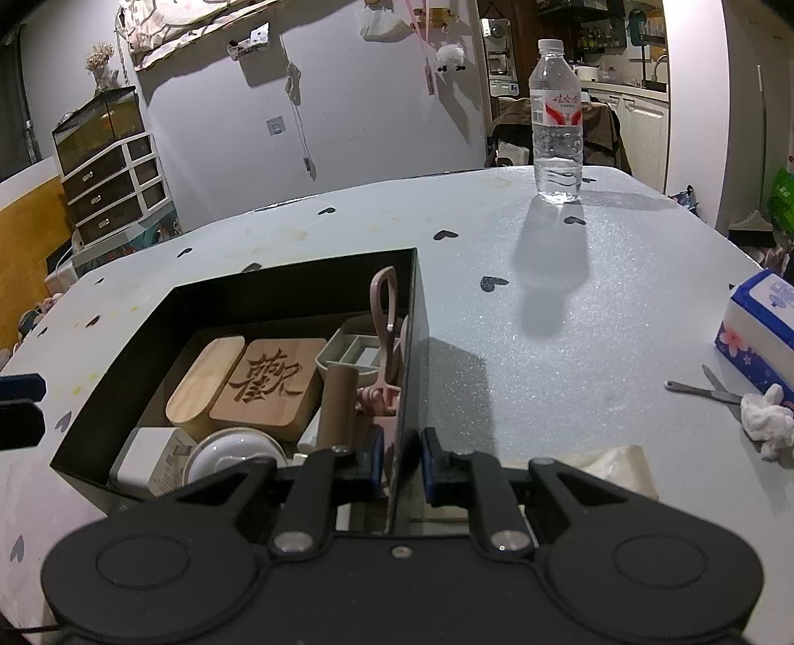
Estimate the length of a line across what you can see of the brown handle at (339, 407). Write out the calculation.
Real span ~ 1.6 cm
Edge pixels: (321, 406), (354, 409)
Span in pixels = sqrt((354 - 321)**2 + (409 - 406)**2) = 33 px
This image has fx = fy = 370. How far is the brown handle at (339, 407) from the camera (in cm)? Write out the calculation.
Depth = focal length * real span / span in pixels = 370 * 1.6 / 33 = 17.9 cm
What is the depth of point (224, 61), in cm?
79.4
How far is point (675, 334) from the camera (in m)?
0.218
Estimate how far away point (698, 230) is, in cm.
33.5
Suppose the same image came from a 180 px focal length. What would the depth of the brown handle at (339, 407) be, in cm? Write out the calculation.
Depth = focal length * real span / span in pixels = 180 * 1.6 / 33 = 8.7 cm
